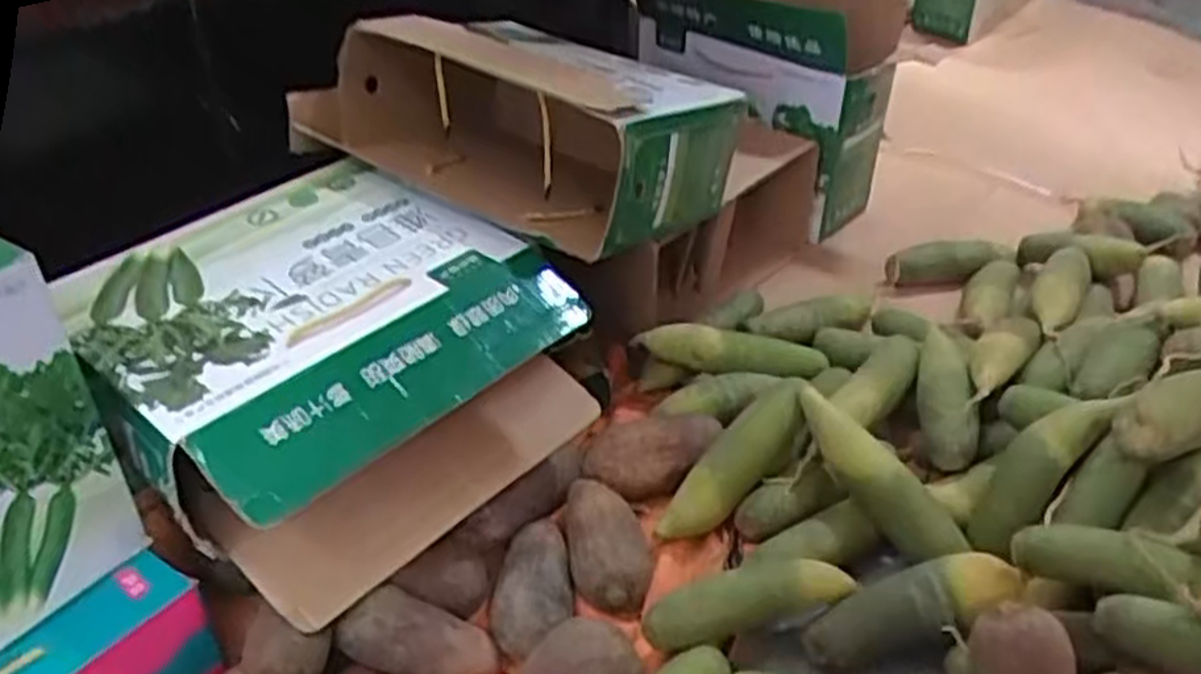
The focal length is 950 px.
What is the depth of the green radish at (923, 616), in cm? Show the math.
Opposite edges: (805, 652), (1020, 571)
Actual size ≈ 19.4 cm
Apparent size = sqrt((1020 - 805)^2 + (652 - 571)^2) = 230 px
Distance = focal length * actual size / apparent size = 950 * 19.4 / 230 = 80.1 cm
